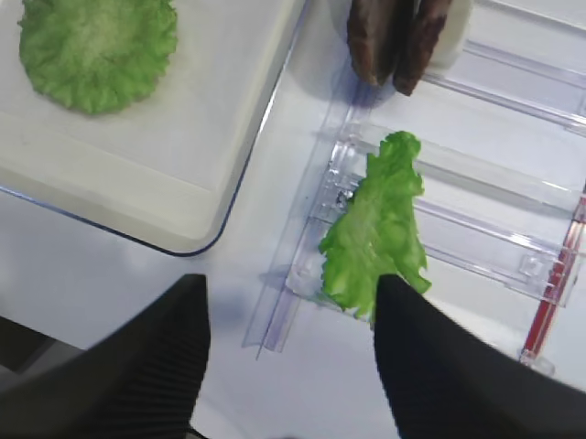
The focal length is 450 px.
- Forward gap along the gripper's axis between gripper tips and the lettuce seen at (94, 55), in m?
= 0.224
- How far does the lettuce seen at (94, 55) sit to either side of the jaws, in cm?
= 13.7 to the left
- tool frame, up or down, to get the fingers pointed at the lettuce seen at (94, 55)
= up
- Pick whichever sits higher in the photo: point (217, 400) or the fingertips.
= the fingertips
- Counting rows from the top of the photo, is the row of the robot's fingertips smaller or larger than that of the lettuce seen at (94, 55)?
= larger
